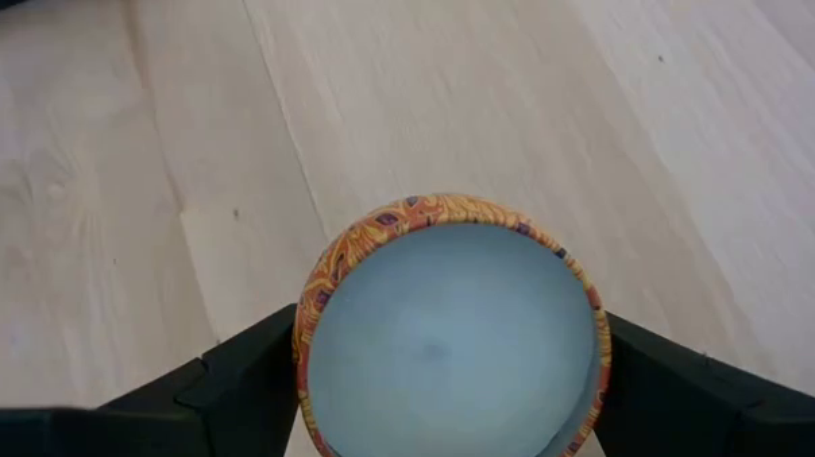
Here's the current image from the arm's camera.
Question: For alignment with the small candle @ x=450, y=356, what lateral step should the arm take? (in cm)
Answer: Right: 0.1cm

